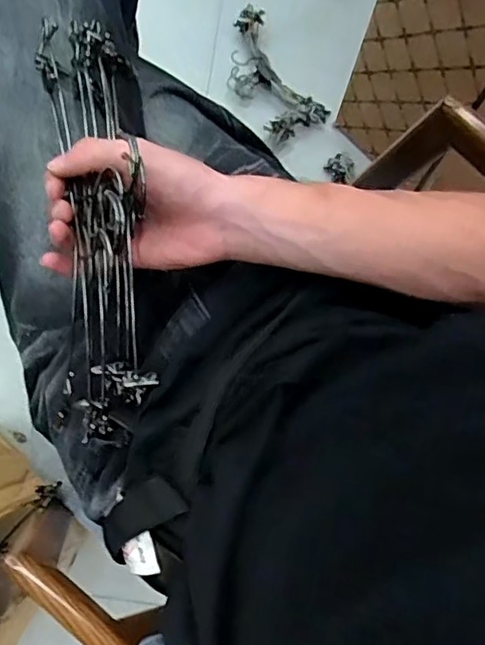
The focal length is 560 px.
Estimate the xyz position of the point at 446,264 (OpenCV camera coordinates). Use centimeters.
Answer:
(13.9, -4.0, 39.6)

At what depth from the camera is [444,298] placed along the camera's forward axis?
409 mm

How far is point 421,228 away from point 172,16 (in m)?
1.20

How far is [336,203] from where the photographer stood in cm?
39.1

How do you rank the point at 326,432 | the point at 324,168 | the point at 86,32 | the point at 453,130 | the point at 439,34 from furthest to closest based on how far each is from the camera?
the point at 324,168 > the point at 439,34 > the point at 453,130 > the point at 86,32 > the point at 326,432

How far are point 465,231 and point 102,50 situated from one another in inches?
11.47

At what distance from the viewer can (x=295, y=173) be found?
1.13 m

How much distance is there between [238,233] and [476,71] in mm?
618

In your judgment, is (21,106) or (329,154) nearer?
(21,106)

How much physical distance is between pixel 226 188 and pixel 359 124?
773 mm

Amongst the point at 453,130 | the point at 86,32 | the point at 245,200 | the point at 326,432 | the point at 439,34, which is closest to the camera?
the point at 326,432

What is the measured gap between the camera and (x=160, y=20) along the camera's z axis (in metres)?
1.37

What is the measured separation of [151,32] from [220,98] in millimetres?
438

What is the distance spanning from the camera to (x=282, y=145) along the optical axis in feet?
3.62

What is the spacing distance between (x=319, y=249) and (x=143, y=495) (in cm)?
20.9

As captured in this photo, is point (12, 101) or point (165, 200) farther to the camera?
point (12, 101)

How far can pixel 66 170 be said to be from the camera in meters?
0.36

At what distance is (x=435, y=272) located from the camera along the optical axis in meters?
0.40

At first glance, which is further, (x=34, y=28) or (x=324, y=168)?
(x=324, y=168)

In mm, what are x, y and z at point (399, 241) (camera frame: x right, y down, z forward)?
(107, -55, 394)

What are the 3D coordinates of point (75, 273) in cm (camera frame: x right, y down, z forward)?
(-11.8, -3.4, 38.9)

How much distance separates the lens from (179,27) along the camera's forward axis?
4.502 ft

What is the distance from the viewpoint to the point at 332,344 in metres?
0.39
